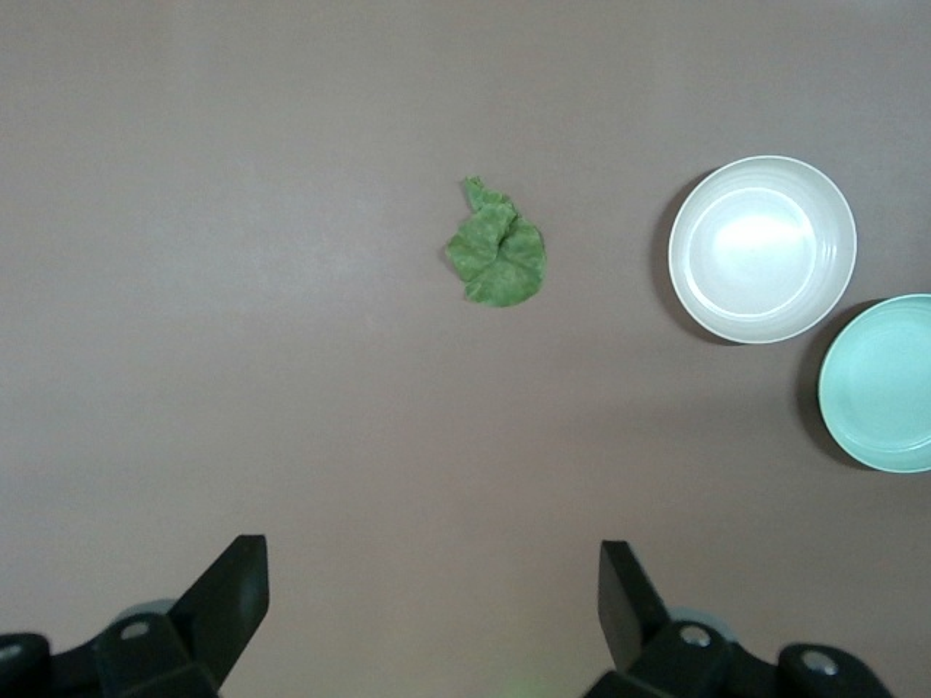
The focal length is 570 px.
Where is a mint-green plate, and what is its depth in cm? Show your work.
Location: (874, 386)
Edge pixels: (874, 306), (874, 467)
Apparent size = 467 - 306 = 161 px
Physical size ≈ 18.2 cm
Distance = focal length × physical size / apparent size = 570 × 18.2 / 161 = 64.4 cm
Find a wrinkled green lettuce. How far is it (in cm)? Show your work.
Location: (496, 253)
Edge pixels: (484, 303), (511, 203)
Apparent size = √((511 - 484)² + (303 - 203)²) = 104 px
Physical size ≈ 11.2 cm
Distance = focal length × physical size / apparent size = 570 × 11.2 / 104 = 61.4 cm
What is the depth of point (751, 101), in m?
0.603
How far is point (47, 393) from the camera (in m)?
0.658
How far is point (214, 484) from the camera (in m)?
0.668
